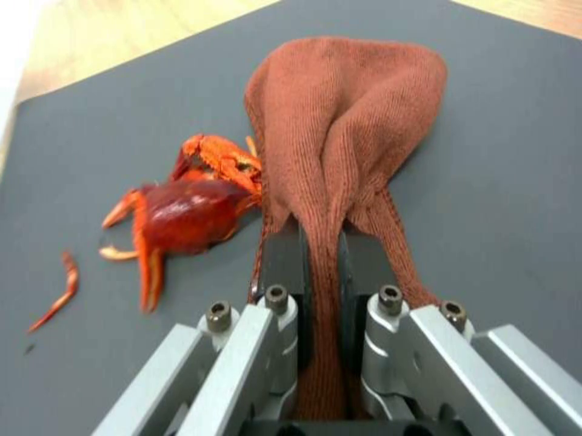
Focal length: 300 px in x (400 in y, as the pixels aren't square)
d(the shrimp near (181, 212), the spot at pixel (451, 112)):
17.2 cm
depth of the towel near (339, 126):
13.3 cm
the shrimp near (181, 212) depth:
14.2 cm
